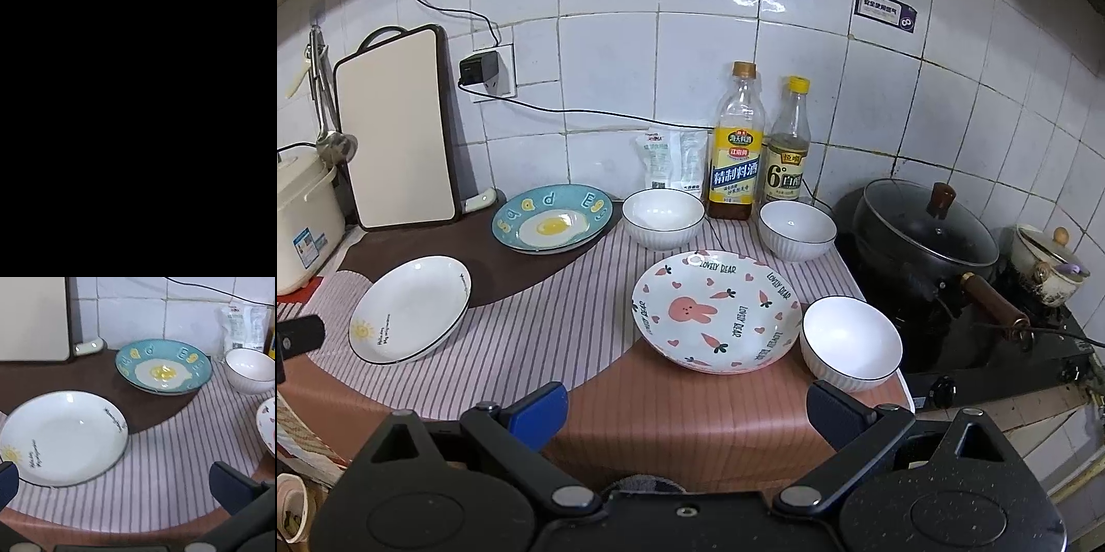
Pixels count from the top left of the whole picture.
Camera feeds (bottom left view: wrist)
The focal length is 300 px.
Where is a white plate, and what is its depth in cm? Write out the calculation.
Location: (63, 444)
Edges: (1, 458), (124, 419)
Size in the image = √((124 − 1)² + (458 − 419)²) = 129 px
Physical size ≈ 20.3 cm
Distance from the camera = focal length × physical size ÷ size in the image = 300 × 20.3 ÷ 129 = 47.2 cm
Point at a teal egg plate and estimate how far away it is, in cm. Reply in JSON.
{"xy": [163, 368], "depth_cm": 63.6}
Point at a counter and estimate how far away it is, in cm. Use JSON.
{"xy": [147, 508], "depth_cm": 38.2}
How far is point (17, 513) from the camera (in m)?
0.377
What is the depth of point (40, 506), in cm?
38.7
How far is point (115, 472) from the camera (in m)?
0.433
